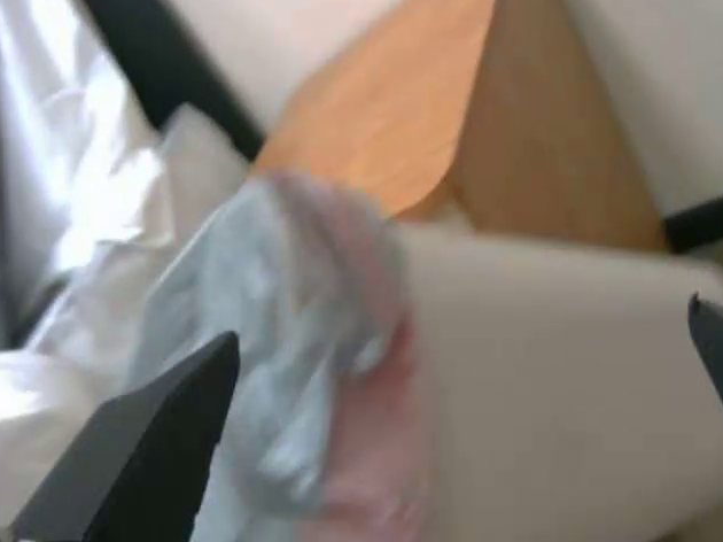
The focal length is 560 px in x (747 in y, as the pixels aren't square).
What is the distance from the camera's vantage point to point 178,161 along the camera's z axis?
767 millimetres

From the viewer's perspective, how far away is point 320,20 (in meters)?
0.741

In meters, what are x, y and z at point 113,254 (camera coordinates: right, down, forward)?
(-0.287, -0.015, 0.682)

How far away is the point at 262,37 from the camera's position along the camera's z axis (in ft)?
2.588

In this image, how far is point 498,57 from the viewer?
466mm

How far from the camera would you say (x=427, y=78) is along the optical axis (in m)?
0.499

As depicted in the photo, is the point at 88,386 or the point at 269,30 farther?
the point at 269,30

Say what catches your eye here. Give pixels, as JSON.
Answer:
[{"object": "trash can", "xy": [558, 402]}]

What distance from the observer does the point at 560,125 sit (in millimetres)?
540

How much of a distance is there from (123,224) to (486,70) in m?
0.461

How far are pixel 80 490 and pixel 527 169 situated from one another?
433 mm

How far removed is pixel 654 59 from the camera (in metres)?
0.621

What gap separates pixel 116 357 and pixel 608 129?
0.604m

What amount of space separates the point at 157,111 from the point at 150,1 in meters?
0.110

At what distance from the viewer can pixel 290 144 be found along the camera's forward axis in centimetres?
69.1

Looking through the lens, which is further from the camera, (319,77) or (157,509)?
(319,77)

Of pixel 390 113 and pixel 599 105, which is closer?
pixel 390 113

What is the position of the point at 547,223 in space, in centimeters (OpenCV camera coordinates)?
(16.6, -3.2, 47.9)
